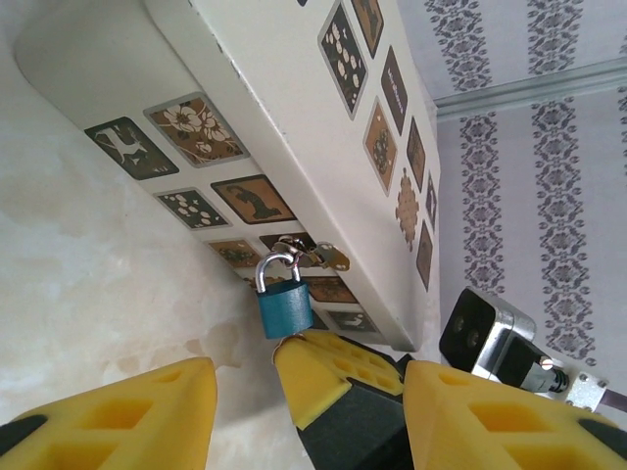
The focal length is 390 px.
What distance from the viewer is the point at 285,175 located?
136 mm

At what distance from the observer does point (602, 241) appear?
0.659 m

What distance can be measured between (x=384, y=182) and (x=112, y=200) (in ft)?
0.422

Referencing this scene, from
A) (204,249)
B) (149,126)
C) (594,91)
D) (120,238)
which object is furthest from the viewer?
(594,91)

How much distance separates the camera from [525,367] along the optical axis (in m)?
0.173

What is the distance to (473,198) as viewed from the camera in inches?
30.65

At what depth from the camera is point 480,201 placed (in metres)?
0.771

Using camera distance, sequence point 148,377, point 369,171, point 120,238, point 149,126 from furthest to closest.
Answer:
point 369,171 > point 120,238 > point 149,126 > point 148,377

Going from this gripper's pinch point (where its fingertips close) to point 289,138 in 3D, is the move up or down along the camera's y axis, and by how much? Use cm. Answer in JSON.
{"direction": "up", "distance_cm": 6.7}

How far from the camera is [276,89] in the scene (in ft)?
0.392

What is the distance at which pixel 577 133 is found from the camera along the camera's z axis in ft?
2.310

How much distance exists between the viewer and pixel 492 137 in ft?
2.558

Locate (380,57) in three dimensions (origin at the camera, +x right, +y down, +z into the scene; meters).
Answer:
(0.039, -0.097, 0.205)

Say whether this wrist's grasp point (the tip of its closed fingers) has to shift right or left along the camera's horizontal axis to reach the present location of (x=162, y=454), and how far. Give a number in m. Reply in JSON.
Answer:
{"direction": "left", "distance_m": 0.024}

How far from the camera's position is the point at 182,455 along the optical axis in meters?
0.071

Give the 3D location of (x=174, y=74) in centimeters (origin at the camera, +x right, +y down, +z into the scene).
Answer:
(-3.9, -4.8, 11.3)

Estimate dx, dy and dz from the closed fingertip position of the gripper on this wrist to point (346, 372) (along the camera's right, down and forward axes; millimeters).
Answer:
(18, 30, 91)

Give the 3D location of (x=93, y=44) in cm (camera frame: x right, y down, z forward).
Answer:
(-6.3, -5.7, 11.3)

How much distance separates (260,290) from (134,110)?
9.4cm

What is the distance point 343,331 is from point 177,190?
132mm

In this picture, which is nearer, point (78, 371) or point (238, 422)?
point (78, 371)

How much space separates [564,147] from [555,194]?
9.1 centimetres

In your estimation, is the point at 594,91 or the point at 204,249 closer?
the point at 204,249

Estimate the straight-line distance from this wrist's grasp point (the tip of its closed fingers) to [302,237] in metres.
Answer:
0.082

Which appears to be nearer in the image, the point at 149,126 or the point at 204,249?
the point at 149,126

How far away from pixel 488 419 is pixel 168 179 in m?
0.141

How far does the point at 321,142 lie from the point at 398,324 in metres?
0.114
